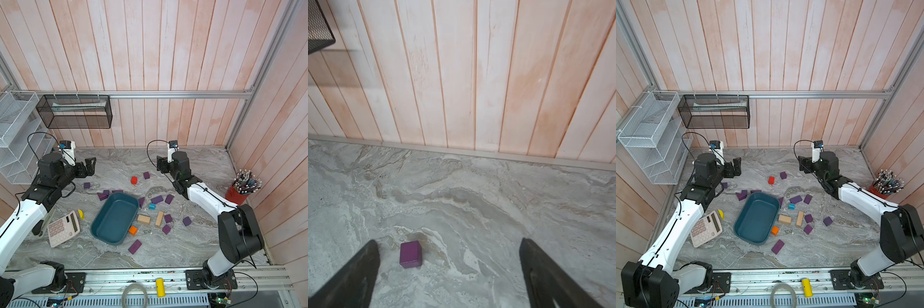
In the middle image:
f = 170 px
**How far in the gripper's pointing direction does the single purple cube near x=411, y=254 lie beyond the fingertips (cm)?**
11.9 centimetres

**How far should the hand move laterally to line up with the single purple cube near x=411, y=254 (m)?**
Left: 0.068 metres

